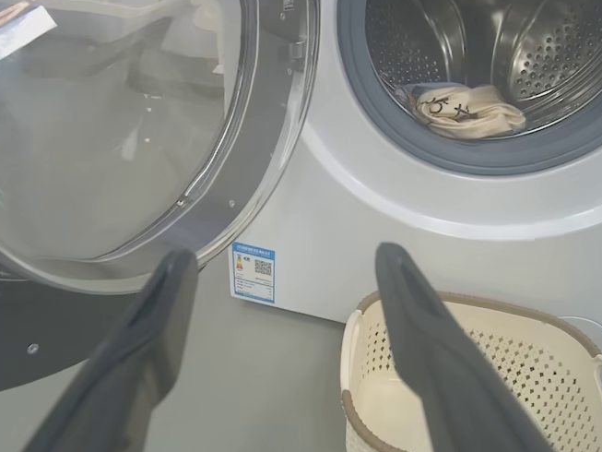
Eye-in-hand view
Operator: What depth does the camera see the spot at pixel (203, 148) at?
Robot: 36.7 centimeters
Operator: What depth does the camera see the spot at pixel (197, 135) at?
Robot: 35.7 centimeters
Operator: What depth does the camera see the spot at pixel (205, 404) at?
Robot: 59.8 centimeters
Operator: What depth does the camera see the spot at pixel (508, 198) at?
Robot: 51.3 centimeters
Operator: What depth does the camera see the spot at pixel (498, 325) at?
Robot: 57.9 centimeters
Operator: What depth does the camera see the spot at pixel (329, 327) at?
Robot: 71.0 centimeters
